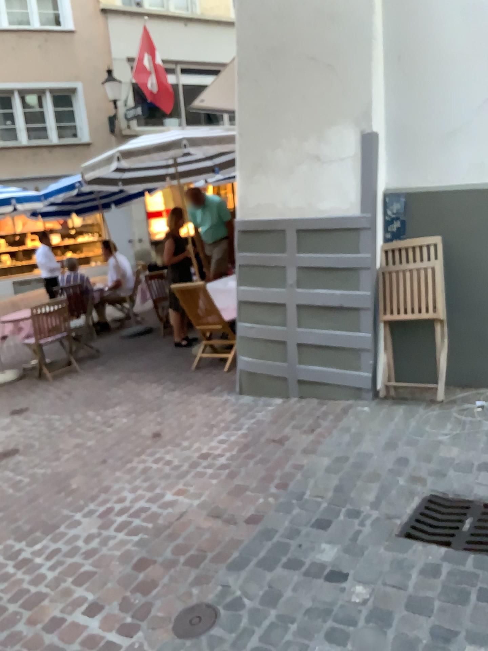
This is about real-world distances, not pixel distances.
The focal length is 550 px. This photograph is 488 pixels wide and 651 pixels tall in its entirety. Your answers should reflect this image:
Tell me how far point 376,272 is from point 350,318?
0.36 metres

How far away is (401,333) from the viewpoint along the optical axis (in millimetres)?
3836

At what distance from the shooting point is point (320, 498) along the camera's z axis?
265 centimetres

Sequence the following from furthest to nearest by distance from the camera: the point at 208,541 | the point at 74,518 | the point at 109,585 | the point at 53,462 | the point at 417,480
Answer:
the point at 53,462 > the point at 74,518 > the point at 417,480 > the point at 208,541 > the point at 109,585

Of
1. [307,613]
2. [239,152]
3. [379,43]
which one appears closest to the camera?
[307,613]

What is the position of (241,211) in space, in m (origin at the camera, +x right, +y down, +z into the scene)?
(-0.01, -0.81, 4.15)

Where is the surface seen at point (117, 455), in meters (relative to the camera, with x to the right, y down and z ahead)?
(-0.85, 0.93, 3.71)

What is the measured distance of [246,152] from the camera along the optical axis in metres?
4.03

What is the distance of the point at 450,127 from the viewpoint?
11.0 feet

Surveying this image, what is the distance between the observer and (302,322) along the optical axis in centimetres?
399

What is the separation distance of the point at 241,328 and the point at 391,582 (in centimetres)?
252

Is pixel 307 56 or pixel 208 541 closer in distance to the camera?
pixel 208 541

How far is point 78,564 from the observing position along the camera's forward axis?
2537 mm

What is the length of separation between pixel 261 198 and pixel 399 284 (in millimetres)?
1178

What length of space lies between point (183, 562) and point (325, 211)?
7.84ft

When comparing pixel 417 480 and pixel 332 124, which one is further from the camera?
pixel 332 124

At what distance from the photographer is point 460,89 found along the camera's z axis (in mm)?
3266

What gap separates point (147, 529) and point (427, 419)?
1.74m

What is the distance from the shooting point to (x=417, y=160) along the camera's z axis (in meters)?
3.50

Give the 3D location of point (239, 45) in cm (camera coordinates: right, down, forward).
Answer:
(-3, -193, 388)

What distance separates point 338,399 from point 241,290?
111cm

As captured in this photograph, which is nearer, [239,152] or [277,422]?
[277,422]

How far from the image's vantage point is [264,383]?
169 inches
